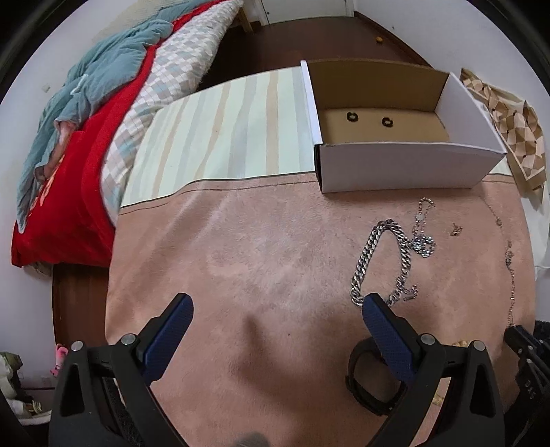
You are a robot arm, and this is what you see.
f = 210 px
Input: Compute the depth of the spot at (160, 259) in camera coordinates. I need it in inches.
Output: 8.1
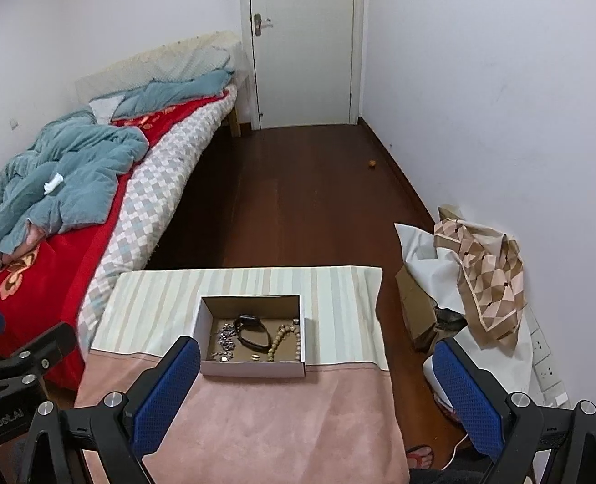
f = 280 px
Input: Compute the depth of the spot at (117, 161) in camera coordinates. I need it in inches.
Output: 32.0
